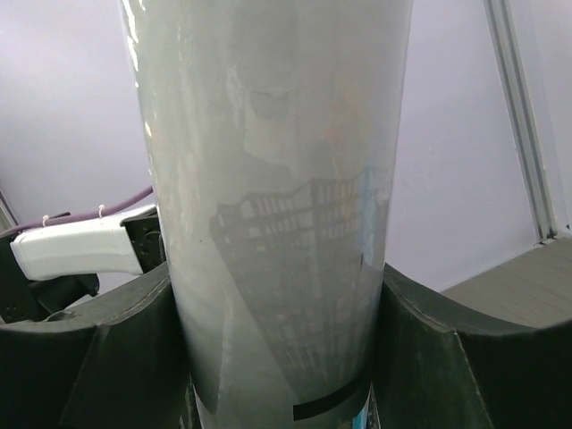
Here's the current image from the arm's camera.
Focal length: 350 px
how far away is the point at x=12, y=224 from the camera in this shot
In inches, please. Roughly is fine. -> 25 inches
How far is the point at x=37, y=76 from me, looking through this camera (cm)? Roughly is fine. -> 60 centimetres
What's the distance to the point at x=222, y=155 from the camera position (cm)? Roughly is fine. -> 6 centimetres
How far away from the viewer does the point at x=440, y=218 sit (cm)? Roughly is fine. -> 77 centimetres
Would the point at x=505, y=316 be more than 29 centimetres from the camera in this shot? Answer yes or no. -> Yes
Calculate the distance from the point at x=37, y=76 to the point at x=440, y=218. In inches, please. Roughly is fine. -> 33 inches
